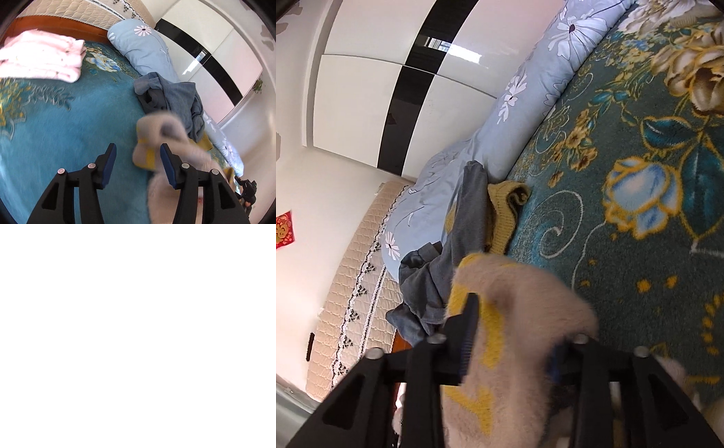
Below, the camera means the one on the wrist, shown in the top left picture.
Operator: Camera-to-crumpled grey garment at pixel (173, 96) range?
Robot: 27.0 centimetres or so.
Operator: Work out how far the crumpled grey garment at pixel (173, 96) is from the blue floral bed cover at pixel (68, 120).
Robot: The distance is about 25.4 centimetres.
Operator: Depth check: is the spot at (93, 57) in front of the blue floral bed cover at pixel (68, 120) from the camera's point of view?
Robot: no
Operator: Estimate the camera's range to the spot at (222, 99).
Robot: Estimated at 141.5 centimetres.
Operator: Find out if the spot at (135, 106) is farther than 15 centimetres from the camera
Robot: yes
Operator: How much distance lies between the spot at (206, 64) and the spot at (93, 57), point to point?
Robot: Roughly 174.1 centimetres in a straight line.
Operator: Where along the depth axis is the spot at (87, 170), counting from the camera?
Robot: Estimated at 6.8 centimetres.
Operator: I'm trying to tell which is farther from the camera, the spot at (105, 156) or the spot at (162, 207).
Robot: The spot at (162, 207), by depth.
